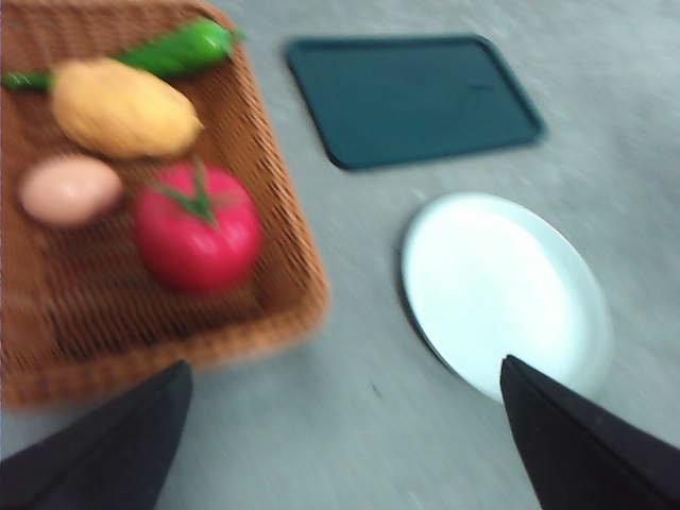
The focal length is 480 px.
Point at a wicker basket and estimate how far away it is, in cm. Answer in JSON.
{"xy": [90, 324], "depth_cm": 31.0}
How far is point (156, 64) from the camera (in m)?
0.373
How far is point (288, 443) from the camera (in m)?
0.318
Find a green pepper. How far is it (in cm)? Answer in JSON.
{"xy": [199, 45], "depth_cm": 36.5}
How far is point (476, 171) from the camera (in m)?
0.491
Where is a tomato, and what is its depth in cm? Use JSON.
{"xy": [197, 220], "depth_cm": 28.5}
